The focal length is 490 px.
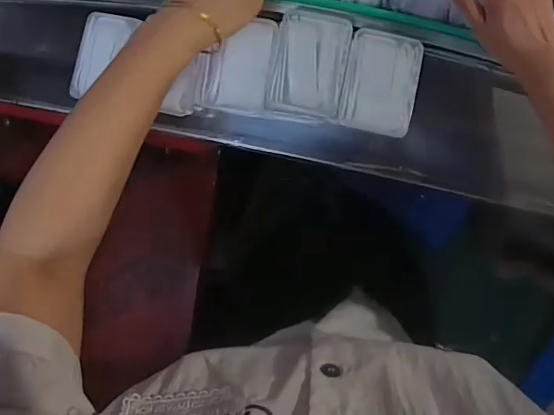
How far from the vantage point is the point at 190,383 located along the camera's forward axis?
0.849 ft

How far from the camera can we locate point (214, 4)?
32.6 centimetres

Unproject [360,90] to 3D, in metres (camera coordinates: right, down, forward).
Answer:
(0.070, -0.096, 0.389)

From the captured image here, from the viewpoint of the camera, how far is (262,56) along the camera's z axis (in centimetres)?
39.2

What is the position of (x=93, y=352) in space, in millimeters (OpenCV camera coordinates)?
(-228, 182, 555)

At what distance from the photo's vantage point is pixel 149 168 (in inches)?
20.45

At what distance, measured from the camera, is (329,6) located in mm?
402

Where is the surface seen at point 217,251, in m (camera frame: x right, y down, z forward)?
(-0.153, 0.113, 1.237)

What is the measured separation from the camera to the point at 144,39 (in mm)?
318

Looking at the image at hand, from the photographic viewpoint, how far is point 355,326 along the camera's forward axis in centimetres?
44.8

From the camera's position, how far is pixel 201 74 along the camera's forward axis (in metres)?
0.409

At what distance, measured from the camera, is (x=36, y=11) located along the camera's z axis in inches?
18.01
